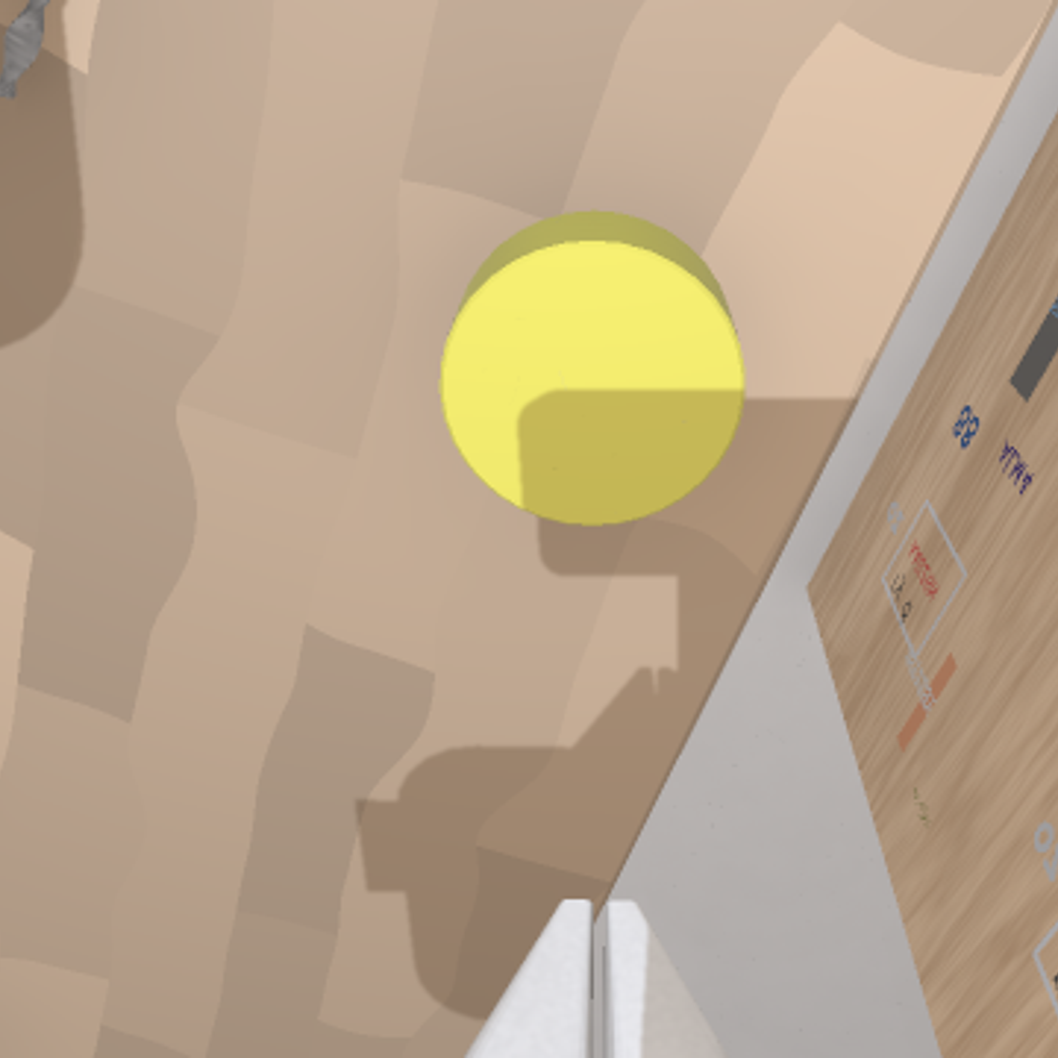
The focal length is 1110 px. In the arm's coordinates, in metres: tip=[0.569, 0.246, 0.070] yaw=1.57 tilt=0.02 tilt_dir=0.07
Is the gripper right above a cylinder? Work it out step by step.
Cylinder: pixel (592, 371)
Where the gripper would land: (603, 385)
Offset right in the image: about -0.002 m
Offset up in the image: about 0.003 m
Image right, in the arm's axes = (cos(yaw), sin(yaw)) = (cos(1.57), sin(1.57)) = (0.001, 1.000)
Image up, in the arm's axes = (-sin(yaw), cos(yaw)) = (-1.000, 0.001)
Move = offset right * image right + offset up * image up = -0.002 * (0.001, 1.000) + 0.003 * (-1.000, 0.001) = (-0.003, -0.002) m
Goal = tip + move = (0.569, 0.246) + (-0.003, -0.002) = (0.566, 0.244) m
Distance to move = sqrt((-0.003)^2 + (-0.002)^2) = 0.004 m
Lined up (within 0.02 m)? 0.004 < 0.02, so yes
